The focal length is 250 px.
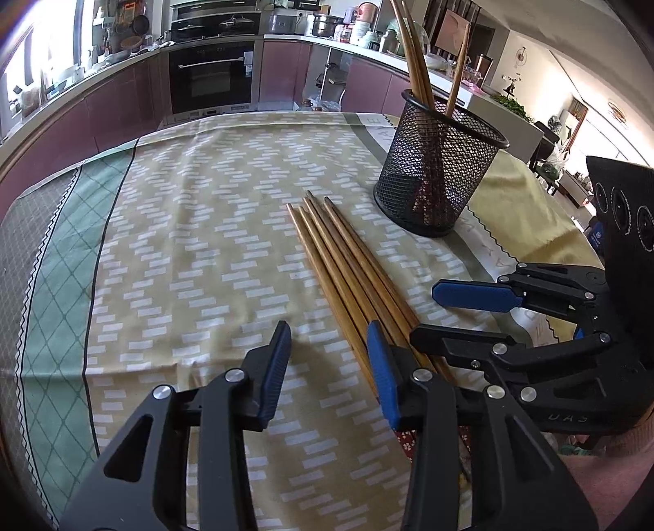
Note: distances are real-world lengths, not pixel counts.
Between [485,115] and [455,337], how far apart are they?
2.663 ft

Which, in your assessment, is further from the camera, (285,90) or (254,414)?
(285,90)

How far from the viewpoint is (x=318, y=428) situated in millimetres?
102

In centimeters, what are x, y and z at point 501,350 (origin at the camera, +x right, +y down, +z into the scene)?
(7.6, 3.8, 8.7)

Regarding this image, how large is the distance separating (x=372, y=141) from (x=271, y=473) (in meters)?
0.333

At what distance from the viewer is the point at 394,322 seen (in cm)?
13.8

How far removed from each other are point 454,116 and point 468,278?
0.468 ft

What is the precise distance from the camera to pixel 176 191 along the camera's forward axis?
6.99 inches

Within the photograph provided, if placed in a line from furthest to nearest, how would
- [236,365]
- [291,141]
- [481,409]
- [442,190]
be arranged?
1. [291,141]
2. [442,190]
3. [236,365]
4. [481,409]

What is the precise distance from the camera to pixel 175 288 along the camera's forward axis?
0.131 metres

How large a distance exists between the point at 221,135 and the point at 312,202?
15.0 cm

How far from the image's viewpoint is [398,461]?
3.74 inches

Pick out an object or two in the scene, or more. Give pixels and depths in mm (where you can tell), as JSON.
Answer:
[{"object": "loose chopsticks", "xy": [343, 266], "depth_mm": 158}, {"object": "mesh holder", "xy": [440, 176]}, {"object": "tablecloth", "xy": [184, 245], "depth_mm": 149}]

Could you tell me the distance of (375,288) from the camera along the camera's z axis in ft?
0.500

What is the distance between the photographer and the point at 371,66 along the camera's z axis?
0.900 metres

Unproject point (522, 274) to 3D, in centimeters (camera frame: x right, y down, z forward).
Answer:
(13.5, 0.7, 13.7)

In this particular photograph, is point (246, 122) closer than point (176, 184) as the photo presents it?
No

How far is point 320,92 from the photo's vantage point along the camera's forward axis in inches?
59.63
